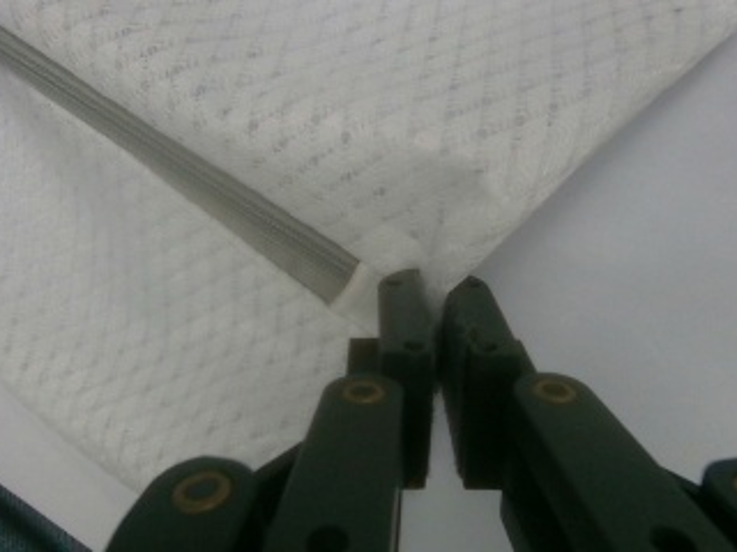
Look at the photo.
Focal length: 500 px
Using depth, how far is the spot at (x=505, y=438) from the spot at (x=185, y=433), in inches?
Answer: 3.1 in
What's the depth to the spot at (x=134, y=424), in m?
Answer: 0.132 m
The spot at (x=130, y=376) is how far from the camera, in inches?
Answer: 5.4 in
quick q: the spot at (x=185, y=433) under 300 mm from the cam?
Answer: Yes
